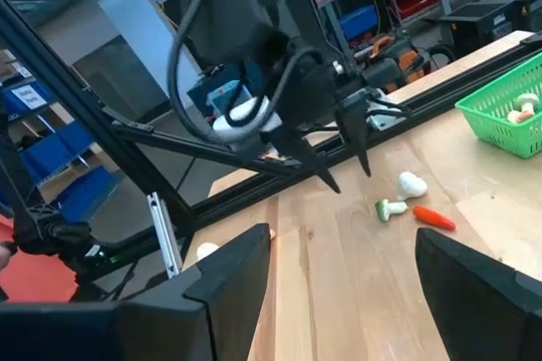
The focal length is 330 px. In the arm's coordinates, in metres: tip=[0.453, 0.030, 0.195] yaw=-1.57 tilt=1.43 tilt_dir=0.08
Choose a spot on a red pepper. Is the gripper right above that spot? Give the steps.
Red pepper: at (427, 215)
Spot straight below the gripper: below the image
Error right in the image ~ 0.029 m
Error up in the image ~ 0.214 m
Image right, in the arm's axes = (cos(yaw), sin(yaw)) = (cos(-1.57), sin(-1.57)) = (0.001, -1.000)
Image up, in the arm's axes = (-sin(yaw), cos(yaw)) = (1.000, 0.001)
Move = error right * image right + error up * image up = 0.029 * (0.001, -1.000) + 0.214 * (1.000, 0.001) = (0.214, -0.029) m
Goal = tip + move = (0.453, 0.030) + (0.214, -0.029) = (0.667, 0.001) m
Distance to move = sqrt(0.214**2 + (-0.029)**2) = 0.216 m
Lined up (within 0.02 m)? 0.216 >= 0.02, so no
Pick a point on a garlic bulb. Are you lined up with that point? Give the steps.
Garlic bulb: at (413, 187)
Spot straight below the gripper: below the image
Error right in the image ~ 0.029 m
Error up in the image ~ 0.259 m
Image right, in the arm's axes = (cos(yaw), sin(yaw)) = (cos(-1.57), sin(-1.57)) = (0.001, -1.000)
Image up, in the arm's axes = (-sin(yaw), cos(yaw)) = (1.000, 0.001)
Move = error right * image right + error up * image up = 0.029 * (0.001, -1.000) + 0.259 * (1.000, 0.001) = (0.259, -0.029) m
Goal = tip + move = (0.453, 0.030) + (0.259, -0.029) = (0.712, 0.001) m
Distance to move = sqrt(0.259**2 + (-0.029)**2) = 0.261 m
Lined up (within 0.02 m)? 0.261 >= 0.02, so no
